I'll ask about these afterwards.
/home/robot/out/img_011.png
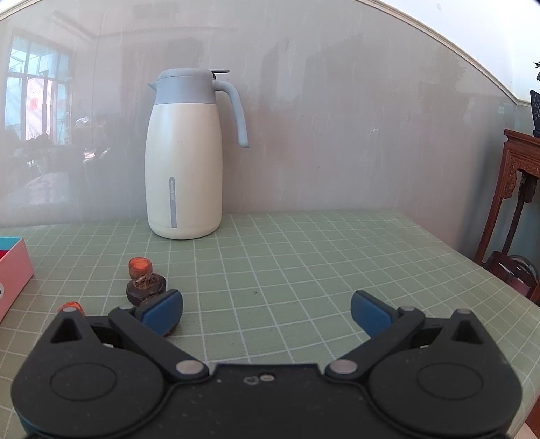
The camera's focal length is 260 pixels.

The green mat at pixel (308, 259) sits 0.367 m from the camera.
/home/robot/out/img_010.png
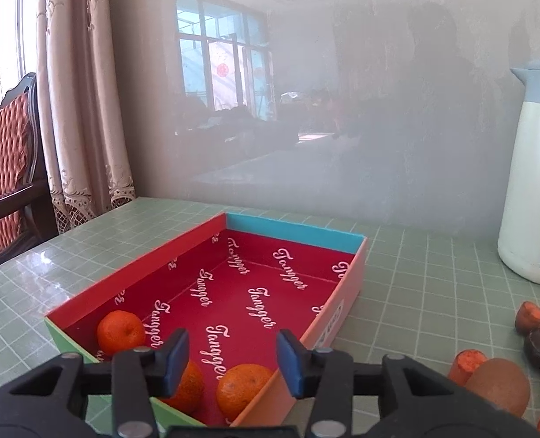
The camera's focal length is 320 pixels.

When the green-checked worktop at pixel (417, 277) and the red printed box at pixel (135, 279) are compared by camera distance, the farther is the green-checked worktop.
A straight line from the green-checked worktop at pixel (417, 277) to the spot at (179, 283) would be 0.256 m long.
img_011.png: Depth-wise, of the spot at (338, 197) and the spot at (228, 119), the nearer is the spot at (228, 119).
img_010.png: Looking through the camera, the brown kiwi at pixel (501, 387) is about 0.133 m away.
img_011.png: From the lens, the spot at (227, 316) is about 0.247 m away.
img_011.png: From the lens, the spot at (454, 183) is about 0.686 m away.
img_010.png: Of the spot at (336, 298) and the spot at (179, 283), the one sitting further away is the spot at (179, 283).
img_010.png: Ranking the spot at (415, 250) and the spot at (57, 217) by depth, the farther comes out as the spot at (57, 217).
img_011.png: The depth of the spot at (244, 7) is 0.383 m.
